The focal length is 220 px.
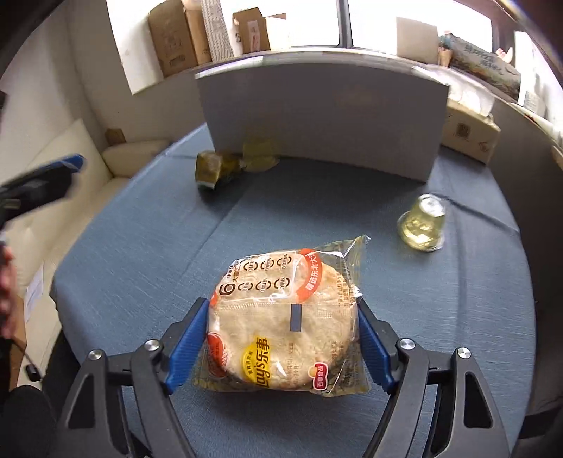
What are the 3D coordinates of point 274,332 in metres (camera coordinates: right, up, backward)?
(-0.001, -0.039, -0.089)

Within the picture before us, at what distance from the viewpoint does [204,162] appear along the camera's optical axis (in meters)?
0.207

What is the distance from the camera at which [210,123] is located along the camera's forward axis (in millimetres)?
247

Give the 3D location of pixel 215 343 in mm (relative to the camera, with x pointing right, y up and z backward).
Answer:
(-29, -47, -92)

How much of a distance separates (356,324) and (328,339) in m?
0.015

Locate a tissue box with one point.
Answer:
(465, 134)

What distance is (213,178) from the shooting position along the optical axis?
0.643 feet

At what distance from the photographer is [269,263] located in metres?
0.113

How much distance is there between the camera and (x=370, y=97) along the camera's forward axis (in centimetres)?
15.7

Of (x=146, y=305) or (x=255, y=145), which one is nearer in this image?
(x=146, y=305)

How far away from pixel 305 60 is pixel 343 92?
1.94 inches

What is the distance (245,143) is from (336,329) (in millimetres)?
228

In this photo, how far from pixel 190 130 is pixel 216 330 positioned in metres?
0.751

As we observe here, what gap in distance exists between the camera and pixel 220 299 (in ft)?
0.344

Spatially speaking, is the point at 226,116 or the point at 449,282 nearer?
the point at 449,282

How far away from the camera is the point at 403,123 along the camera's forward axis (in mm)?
162

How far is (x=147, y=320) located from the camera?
141 mm

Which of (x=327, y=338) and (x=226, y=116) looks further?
(x=226, y=116)
